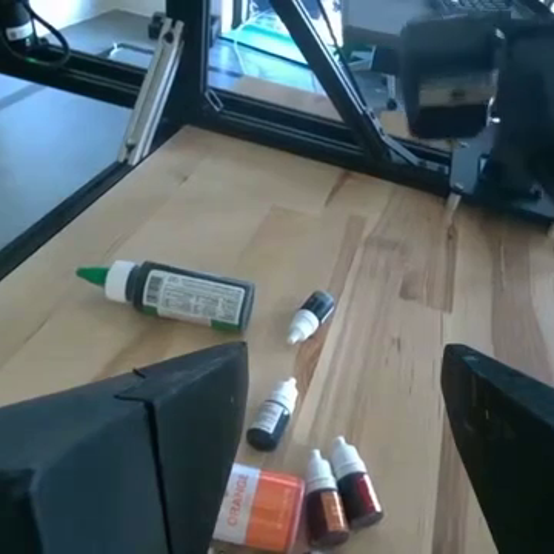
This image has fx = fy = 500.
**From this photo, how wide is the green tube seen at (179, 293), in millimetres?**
Looks like 34 millimetres.

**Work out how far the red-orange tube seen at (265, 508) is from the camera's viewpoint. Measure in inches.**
8.9 inches, roughly.

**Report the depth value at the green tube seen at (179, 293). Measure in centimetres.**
Looks like 32.2 centimetres.

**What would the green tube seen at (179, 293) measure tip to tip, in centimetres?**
My estimate is 12.3 centimetres.

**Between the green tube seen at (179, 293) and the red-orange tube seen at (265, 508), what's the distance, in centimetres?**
approx 14.9 centimetres

